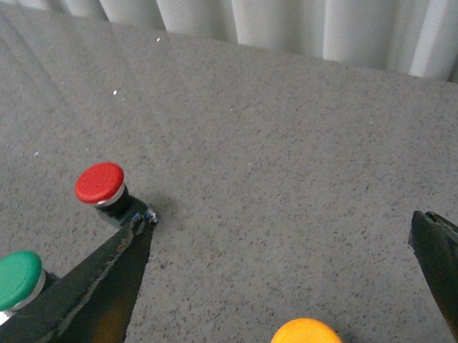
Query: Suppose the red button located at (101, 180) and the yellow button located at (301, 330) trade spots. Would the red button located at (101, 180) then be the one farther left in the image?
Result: no
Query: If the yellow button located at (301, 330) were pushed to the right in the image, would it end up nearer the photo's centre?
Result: no
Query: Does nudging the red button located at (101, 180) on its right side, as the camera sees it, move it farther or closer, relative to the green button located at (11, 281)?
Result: closer
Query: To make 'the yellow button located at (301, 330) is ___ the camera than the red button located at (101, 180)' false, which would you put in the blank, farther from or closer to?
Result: farther from
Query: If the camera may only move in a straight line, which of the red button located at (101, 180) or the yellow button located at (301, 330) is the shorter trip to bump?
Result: the yellow button
